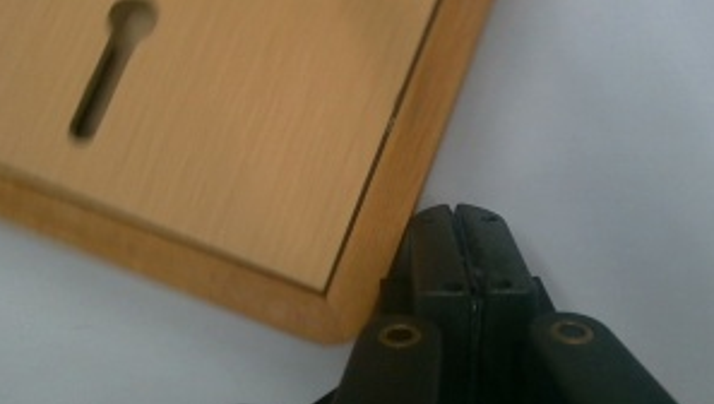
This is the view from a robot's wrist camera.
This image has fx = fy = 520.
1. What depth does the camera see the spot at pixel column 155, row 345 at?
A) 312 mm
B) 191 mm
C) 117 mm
C
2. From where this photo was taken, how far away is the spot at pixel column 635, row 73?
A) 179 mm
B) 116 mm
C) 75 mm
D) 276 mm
B
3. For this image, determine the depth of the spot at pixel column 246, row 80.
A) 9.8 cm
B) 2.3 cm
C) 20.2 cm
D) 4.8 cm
A
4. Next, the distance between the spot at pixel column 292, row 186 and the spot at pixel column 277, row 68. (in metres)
0.022 m
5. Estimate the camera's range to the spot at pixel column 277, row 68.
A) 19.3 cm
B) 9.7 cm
B
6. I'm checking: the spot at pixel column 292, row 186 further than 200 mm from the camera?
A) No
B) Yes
A
